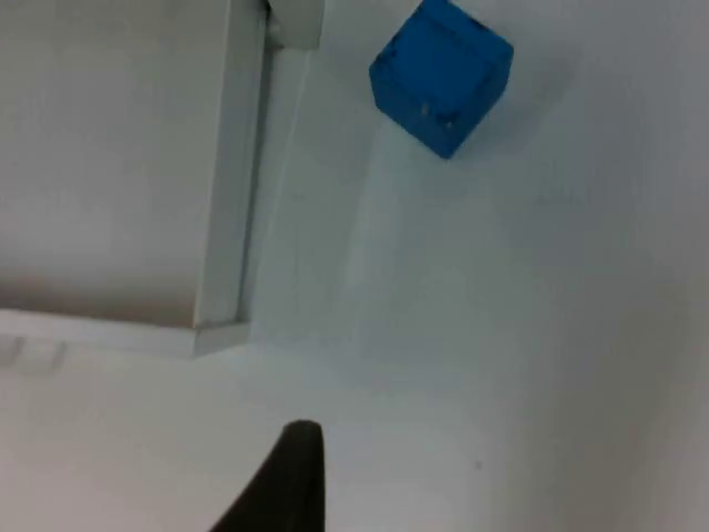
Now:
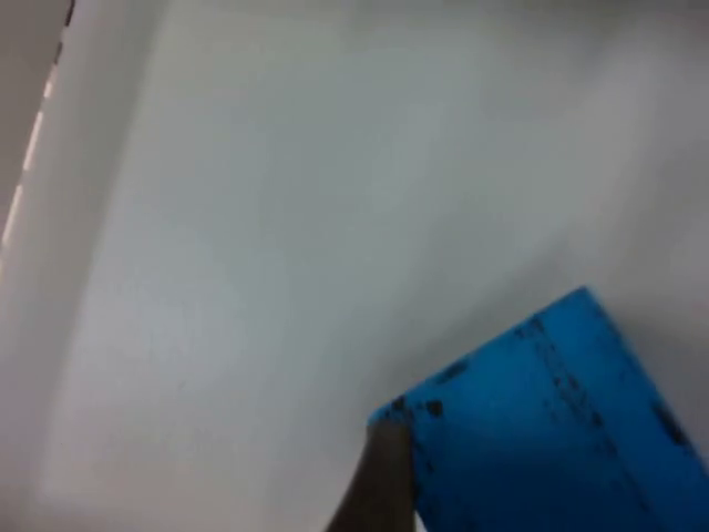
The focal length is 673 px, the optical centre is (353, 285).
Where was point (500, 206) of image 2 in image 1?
[15, 50]
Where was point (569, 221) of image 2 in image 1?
[46, 52]
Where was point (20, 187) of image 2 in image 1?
out of view
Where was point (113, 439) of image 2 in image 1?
out of view
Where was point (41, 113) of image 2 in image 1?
out of view
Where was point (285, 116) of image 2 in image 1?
out of view
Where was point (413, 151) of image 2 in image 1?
out of view
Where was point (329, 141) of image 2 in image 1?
out of view
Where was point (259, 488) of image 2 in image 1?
out of view
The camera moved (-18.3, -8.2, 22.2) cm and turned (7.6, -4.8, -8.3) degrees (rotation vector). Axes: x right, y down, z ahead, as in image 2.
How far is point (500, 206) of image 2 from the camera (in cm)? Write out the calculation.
Same point in image 1: (15, 50)
Lens distortion: small
With the camera's turn undone = (15, 50) rotated by (-7.6, 4.8, 8.3) degrees = (122, 114)
Disparity in x = 122 - 500 = -378 px
Pixels from centre = 122 - 353 = -231 px
Depth = (focal length * move right - pixels from centre * move ahead) / disparity = (673 * (-18.3) - (-231) * 22.2) / (-378) = (-12315.9 - (-5128.2)) / (-378) = -7187.7 / (-378) = 19.0 cm
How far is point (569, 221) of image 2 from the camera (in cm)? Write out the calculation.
Same point in image 1: (46, 52)
Lens distortion: small
With the camera's turn undone = (46, 52) rotated by (-7.6, 4.8, 8.3) degrees = (150, 119)
Disparity in x = 150 - 569 = -419 px
Pixels from centre = 150 - 353 = -203 px
Depth = (focal length * move right - pixels from centre * move ahead) / disparity = (673 * (-18.3) - (-203) * 22.2) / (-419) = (-12315.9 - (-4506.6)) / (-419) = -7809.3 / (-419) = 18.6 cm
